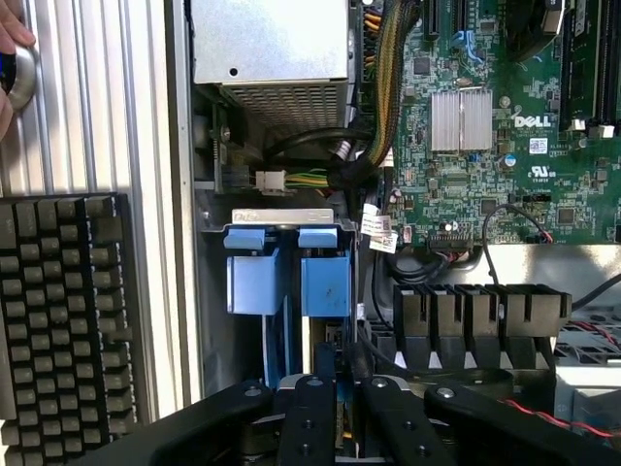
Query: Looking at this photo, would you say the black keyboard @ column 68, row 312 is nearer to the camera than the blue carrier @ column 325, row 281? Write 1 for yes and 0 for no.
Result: 0
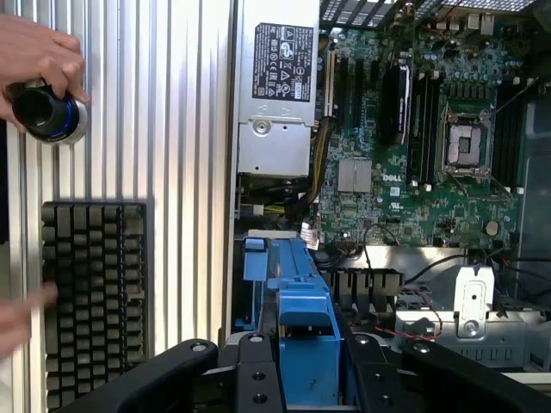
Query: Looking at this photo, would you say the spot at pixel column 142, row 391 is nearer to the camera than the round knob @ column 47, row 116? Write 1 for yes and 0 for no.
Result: 1
